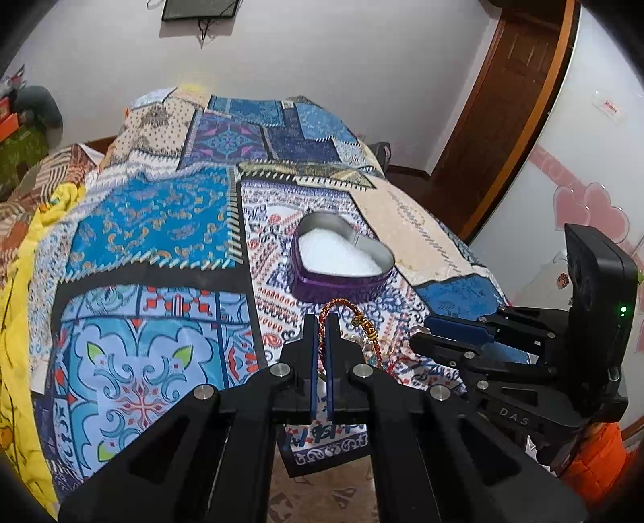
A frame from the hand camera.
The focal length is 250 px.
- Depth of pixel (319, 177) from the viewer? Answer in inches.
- 15.1 inches
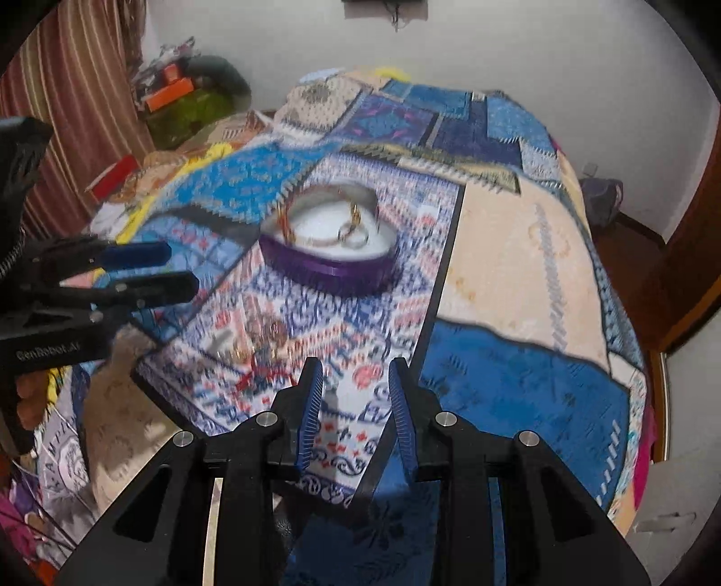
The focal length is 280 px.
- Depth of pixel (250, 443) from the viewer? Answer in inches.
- 2.5 inches
